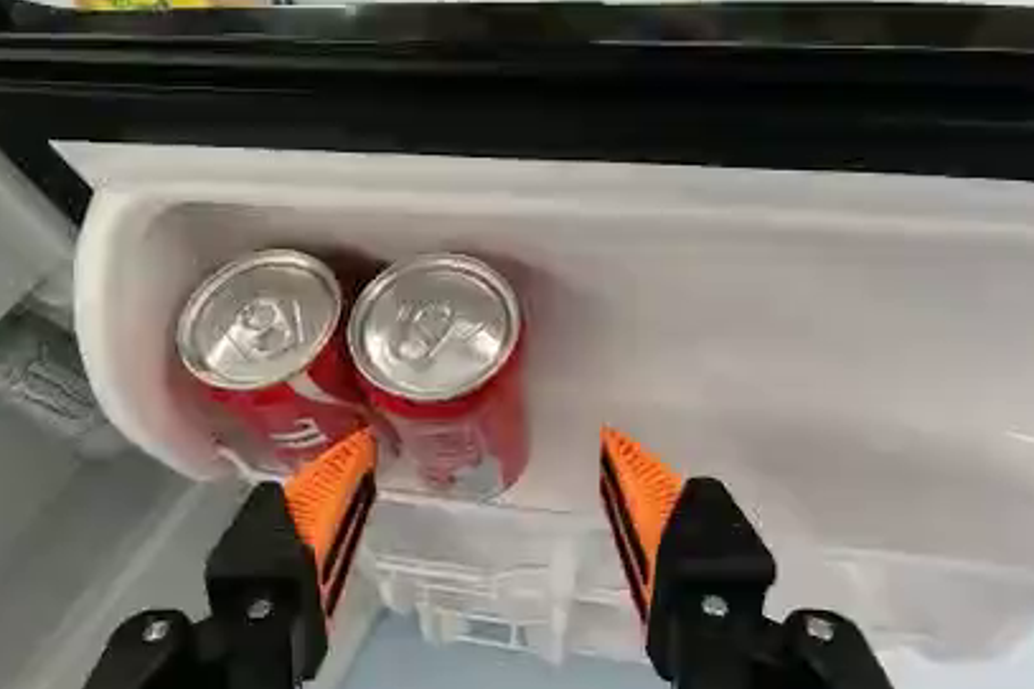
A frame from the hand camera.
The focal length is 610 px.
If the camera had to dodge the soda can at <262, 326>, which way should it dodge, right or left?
right

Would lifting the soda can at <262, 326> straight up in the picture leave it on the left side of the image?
yes

